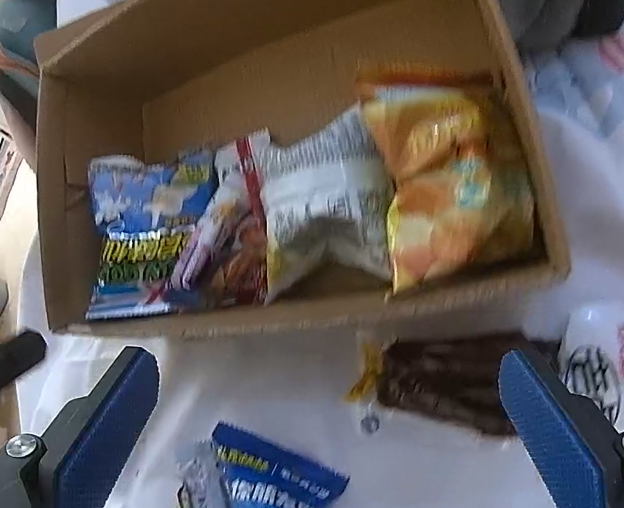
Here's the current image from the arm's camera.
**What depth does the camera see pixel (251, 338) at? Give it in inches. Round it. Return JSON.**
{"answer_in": 11}

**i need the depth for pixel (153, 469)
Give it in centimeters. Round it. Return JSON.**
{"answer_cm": 28}

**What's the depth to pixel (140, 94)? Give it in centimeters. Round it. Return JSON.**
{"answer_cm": 33}

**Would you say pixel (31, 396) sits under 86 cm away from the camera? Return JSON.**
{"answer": true}

